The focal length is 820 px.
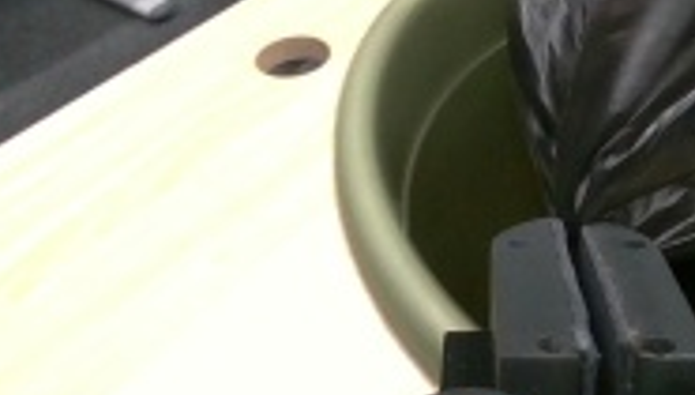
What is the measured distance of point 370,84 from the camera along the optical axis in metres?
0.18

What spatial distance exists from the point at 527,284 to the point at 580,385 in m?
0.02

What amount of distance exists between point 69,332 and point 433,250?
0.833ft

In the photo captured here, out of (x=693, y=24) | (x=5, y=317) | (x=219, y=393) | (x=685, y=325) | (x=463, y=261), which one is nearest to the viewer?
(x=685, y=325)

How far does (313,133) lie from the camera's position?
0.50 meters

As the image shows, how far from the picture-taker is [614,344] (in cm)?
7.8

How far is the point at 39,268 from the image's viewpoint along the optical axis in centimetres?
44.7

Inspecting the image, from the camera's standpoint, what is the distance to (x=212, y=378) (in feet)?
1.24

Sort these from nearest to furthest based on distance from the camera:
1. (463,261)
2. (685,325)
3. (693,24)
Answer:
(685,325) → (693,24) → (463,261)

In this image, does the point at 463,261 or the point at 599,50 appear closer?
the point at 599,50

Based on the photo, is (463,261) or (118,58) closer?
(463,261)

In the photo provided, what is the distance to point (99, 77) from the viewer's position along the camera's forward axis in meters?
1.86

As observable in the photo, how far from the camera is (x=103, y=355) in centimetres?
39.7

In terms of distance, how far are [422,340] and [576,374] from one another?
0.04m

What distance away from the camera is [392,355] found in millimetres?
369

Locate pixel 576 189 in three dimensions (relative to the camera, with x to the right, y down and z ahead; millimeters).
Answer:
(40, -1, 137)

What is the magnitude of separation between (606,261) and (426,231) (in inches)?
4.61

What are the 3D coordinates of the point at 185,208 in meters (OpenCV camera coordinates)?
(-0.084, 0.007, 0.465)

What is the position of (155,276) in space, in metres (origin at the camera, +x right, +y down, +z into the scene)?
(-0.093, 0.040, 0.431)

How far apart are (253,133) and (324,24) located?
0.12 metres

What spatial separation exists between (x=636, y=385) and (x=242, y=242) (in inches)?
14.71

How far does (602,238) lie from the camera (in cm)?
10.4

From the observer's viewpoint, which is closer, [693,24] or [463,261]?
[693,24]
